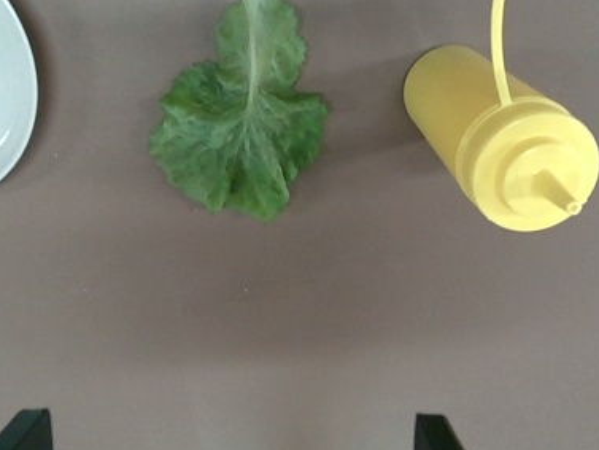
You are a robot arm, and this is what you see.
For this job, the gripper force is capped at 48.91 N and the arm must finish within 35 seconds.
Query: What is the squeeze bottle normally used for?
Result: It is used to store and dispense sauces or condiments such as mustard.
Query: Is the camera more than 40 in away from pixel 40,178? Reply YES or NO.
Result: NO
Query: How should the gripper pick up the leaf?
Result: Pinch it gently by its thick central rib so the thin, soft parts do not tear.
Query: Which is farther away in this picture, the yellow squeeze bottle at 507,147 or the green lettuce leaf at 240,124?
Result: green lettuce leaf
Query: distance from camera to pixel 447,334? Answer in inches. Number only.
Result: 21.2
Query: How far is pixel 380,404 from where the picture was taken? Answer in inches. Number only.
Result: 22.5
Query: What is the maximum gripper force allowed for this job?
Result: The gripper force is capped at 48.91 N.
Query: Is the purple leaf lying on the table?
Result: Yes, but the leaf is green.
